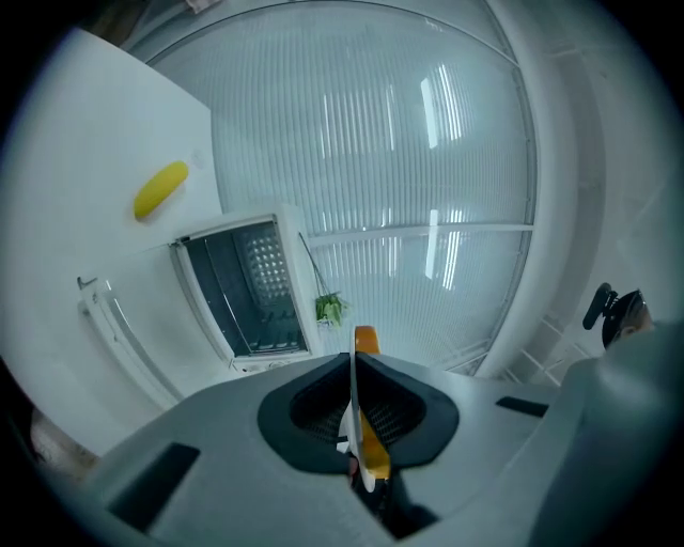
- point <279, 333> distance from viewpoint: 45.0 centimetres
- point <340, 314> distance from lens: 45.4 centimetres
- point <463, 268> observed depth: 69.3 centimetres
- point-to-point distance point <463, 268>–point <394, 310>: 40.2 centimetres
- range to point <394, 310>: 72.5 centimetres
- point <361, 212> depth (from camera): 53.4 centimetres
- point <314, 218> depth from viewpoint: 52.3 centimetres
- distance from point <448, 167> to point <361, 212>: 39.5 centimetres
